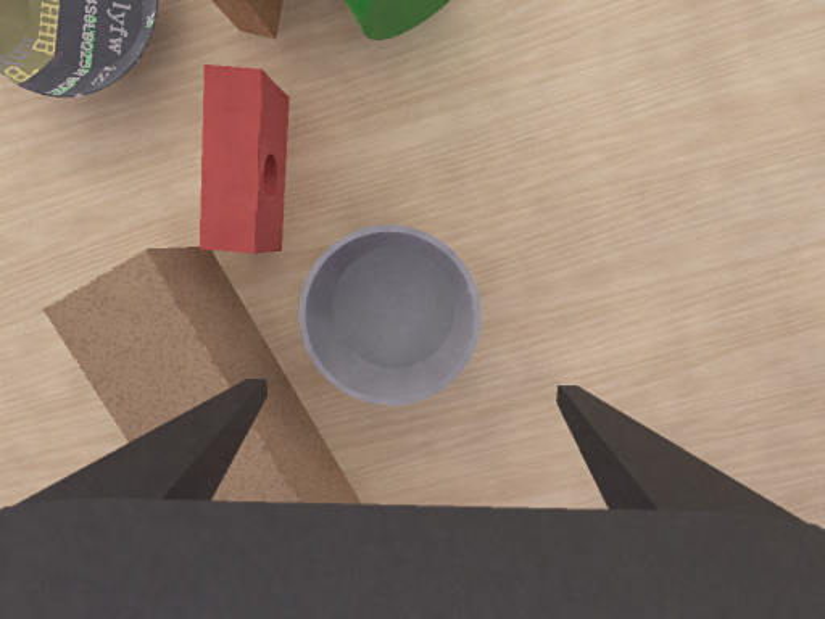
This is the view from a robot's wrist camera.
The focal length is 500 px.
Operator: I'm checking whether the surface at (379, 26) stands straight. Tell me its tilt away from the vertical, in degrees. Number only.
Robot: 0
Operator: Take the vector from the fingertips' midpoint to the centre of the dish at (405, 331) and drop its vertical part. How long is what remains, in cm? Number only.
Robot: 1.4
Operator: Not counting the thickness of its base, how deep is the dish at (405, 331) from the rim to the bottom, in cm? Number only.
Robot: 2.8
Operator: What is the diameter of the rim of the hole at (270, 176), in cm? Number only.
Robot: 2.0
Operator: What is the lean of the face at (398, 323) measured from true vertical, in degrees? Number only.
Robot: 90
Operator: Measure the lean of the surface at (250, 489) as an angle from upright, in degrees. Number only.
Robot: 90
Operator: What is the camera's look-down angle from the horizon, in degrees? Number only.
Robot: 82
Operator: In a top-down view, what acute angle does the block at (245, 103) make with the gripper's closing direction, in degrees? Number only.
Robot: 86
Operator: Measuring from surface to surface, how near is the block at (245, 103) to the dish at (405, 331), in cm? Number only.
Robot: 2.3
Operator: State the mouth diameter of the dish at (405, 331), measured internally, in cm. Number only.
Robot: 7.3
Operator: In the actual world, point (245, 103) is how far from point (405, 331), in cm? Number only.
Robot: 12.1
